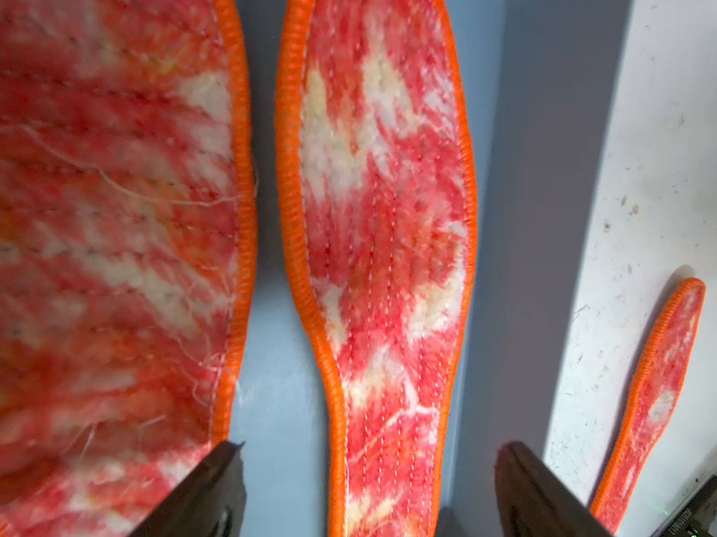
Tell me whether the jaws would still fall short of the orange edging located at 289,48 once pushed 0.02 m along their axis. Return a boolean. True
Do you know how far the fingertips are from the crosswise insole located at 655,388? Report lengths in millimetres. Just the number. 271
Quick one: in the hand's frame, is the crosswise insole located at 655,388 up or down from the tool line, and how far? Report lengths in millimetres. down 108
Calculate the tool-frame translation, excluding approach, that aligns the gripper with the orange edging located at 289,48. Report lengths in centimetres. left 2.0 / up 9.4
